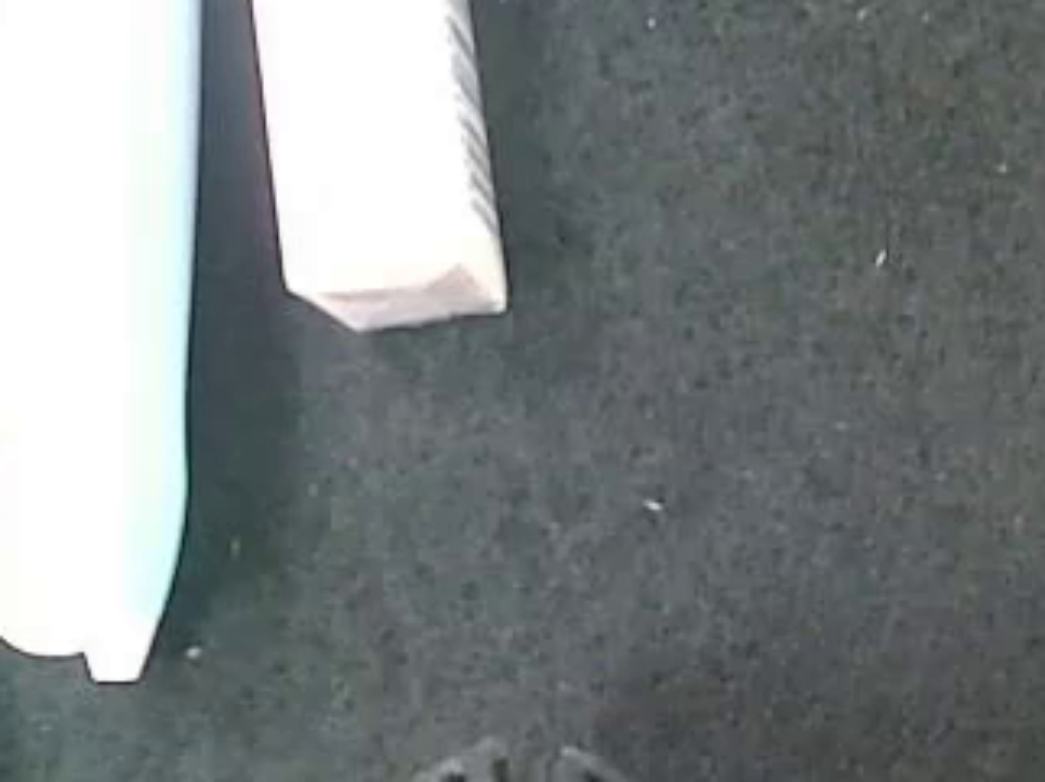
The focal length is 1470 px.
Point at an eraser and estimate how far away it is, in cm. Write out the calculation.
Location: (368, 66)
Opposite edges: (260, 83), (476, 54)
Size in the image = sqrt((476 - 260)**2 + (83 - 54)**2) = 218 px
Actual size ~ 2.0 cm
Depth = focal length * actual size / size in the image = 1470 * 2.0 / 218 = 13.5 cm
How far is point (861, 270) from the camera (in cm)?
14.1
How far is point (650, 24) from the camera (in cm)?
14.4
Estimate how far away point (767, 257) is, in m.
0.142
